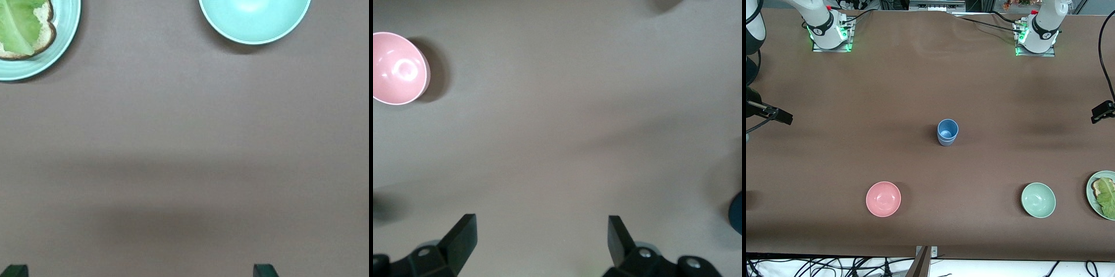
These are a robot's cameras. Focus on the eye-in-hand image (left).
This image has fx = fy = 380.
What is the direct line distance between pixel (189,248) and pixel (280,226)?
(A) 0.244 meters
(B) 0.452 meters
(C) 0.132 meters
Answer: C
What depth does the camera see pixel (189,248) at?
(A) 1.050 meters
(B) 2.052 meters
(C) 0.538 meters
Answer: C
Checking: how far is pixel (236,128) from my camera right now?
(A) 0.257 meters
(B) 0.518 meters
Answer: B
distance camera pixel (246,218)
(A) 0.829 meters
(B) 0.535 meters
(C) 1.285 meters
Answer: B
